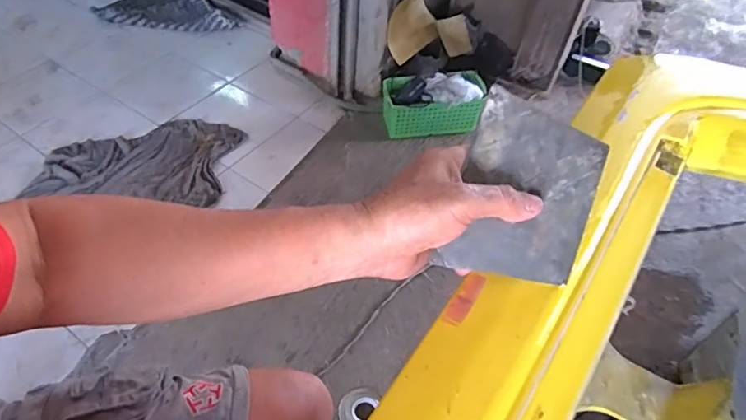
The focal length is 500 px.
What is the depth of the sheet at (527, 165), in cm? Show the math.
Edges: (533, 102), (481, 273)
True size ≈ 13.4 cm
Size in pixels = √((533 − 481)² + (273 − 102)²) = 179 px
Distance = focal length × true size / size in pixels = 500 × 13.4 / 179 = 37.4 cm
